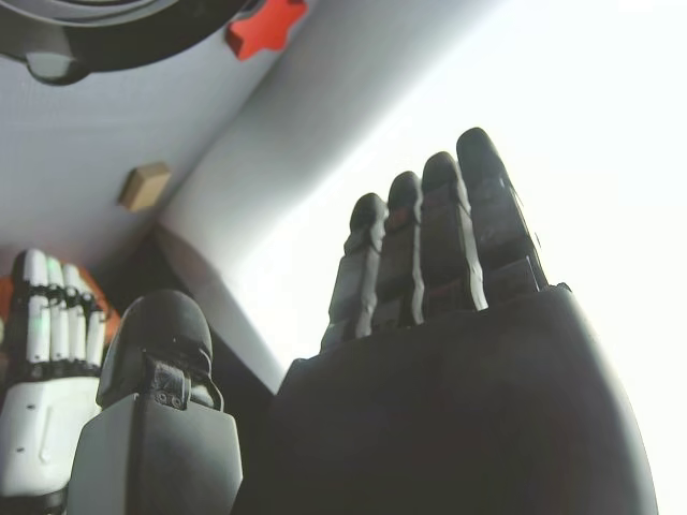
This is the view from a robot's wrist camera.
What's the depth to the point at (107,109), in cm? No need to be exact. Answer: around 24 cm
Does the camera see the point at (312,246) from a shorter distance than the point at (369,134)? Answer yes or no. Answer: no
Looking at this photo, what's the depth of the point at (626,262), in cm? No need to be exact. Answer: around 31 cm
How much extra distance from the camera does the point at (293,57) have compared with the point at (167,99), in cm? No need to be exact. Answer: around 4 cm
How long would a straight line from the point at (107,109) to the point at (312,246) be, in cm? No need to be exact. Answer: around 22 cm
